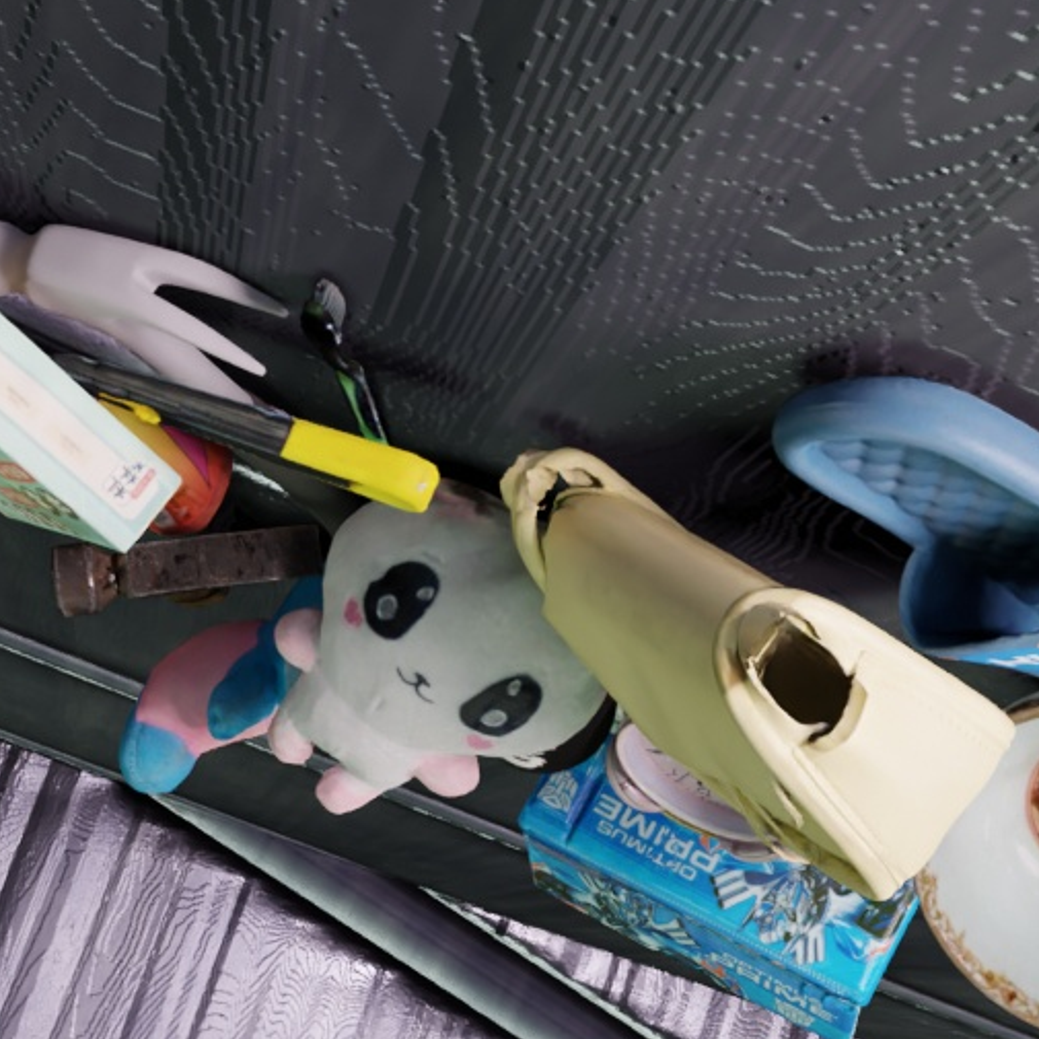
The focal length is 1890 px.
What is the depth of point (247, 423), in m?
0.713
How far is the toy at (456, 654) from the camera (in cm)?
85.3
